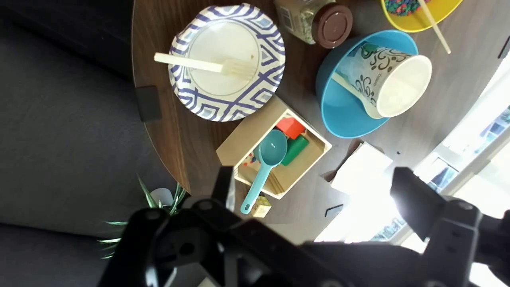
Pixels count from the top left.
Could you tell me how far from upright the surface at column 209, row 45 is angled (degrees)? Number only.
87
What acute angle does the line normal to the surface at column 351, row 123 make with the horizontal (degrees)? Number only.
18
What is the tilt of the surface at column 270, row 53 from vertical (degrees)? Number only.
26
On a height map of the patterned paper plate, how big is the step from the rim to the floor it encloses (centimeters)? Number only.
4
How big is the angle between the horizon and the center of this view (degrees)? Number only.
47
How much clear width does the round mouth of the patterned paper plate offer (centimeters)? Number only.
13
